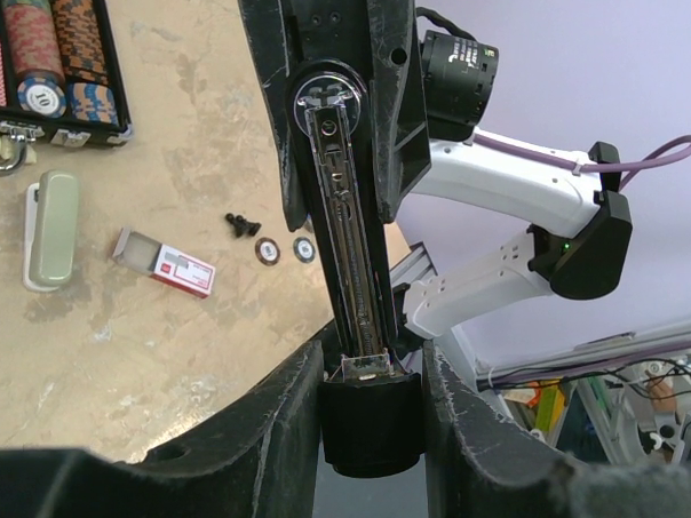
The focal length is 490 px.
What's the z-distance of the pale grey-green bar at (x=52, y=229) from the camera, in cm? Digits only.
45.8
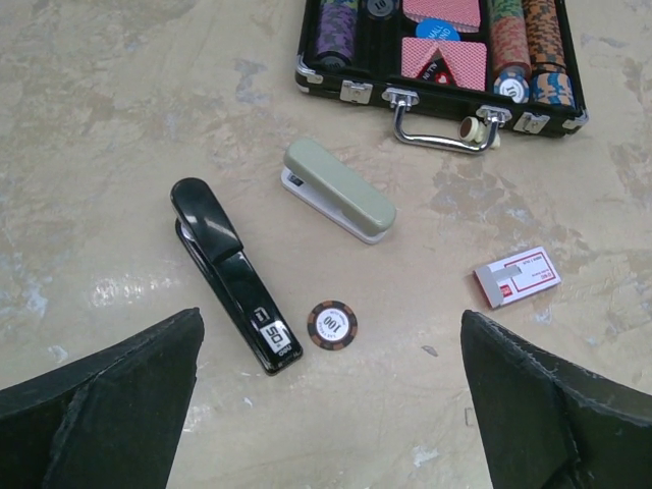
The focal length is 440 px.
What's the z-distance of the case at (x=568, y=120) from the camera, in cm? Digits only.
42.2
